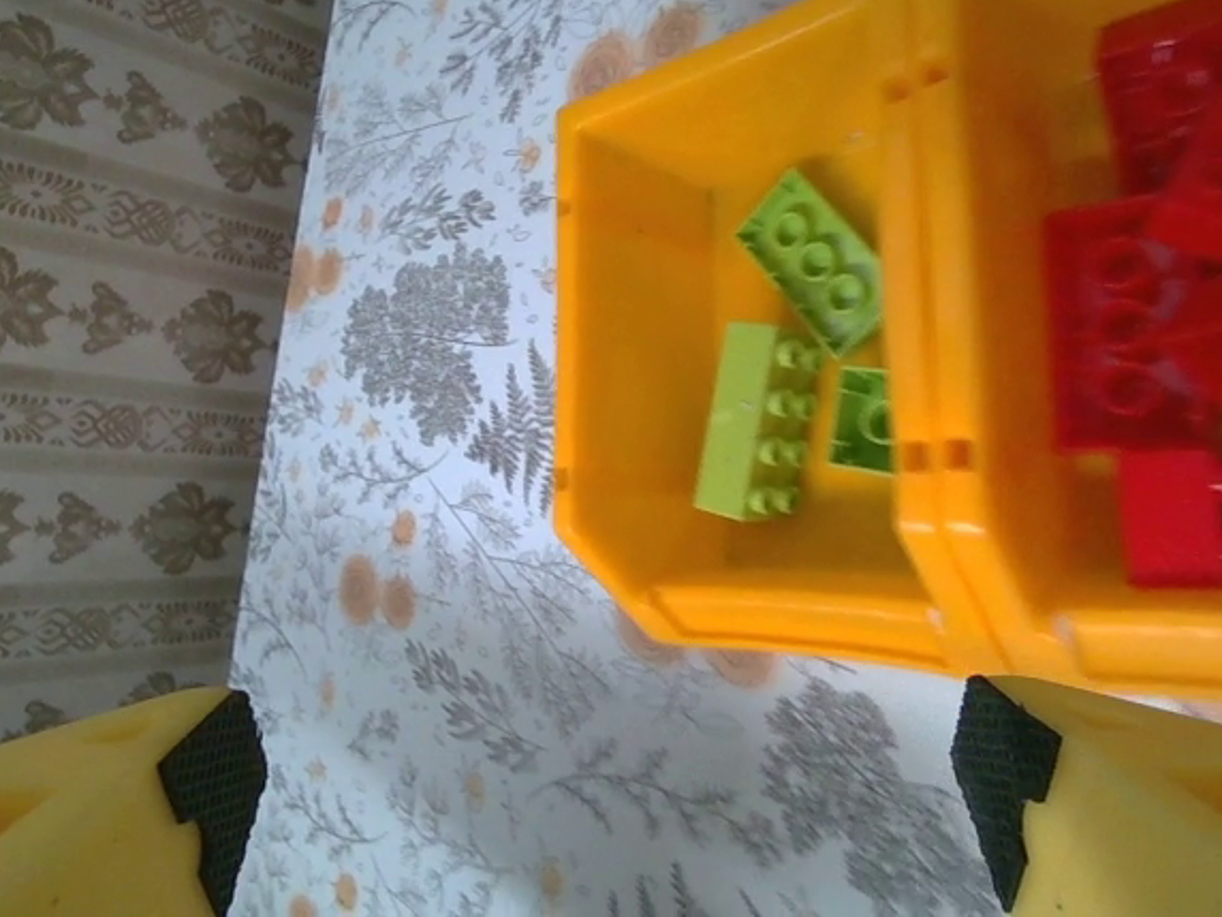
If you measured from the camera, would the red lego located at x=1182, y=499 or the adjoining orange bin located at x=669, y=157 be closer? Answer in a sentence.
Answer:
Between the adjoining orange bin located at x=669, y=157 and the red lego located at x=1182, y=499, the nearer to the camera turns out to be the red lego.
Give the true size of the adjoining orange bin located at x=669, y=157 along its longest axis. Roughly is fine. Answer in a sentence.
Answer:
The longest side of the adjoining orange bin located at x=669, y=157 is approximately 7 inches.
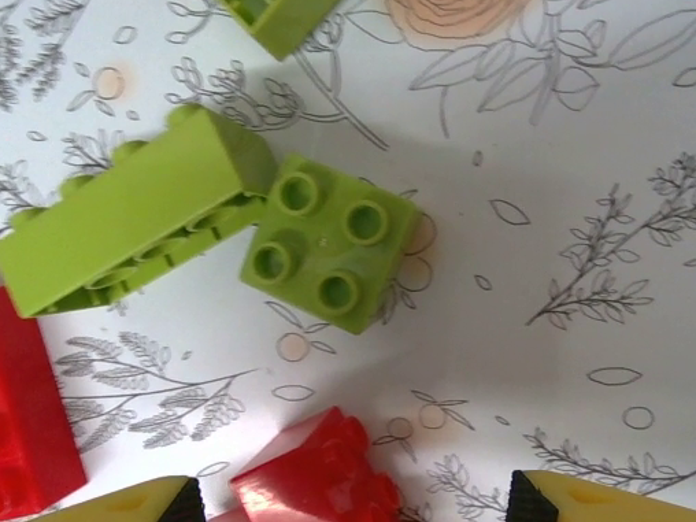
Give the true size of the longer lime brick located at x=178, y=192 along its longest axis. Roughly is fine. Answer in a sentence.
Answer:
The longest side of the longer lime brick located at x=178, y=192 is approximately 3 inches.
